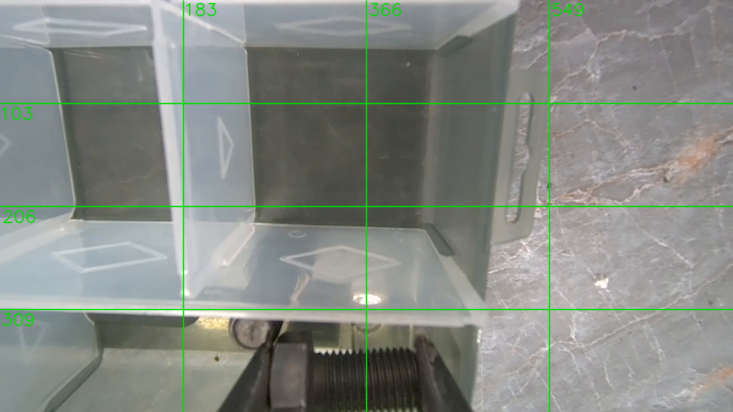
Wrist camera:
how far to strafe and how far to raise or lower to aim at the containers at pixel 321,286 left by 0.2 in, up by 1.0 in
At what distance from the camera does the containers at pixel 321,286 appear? 3.4 in
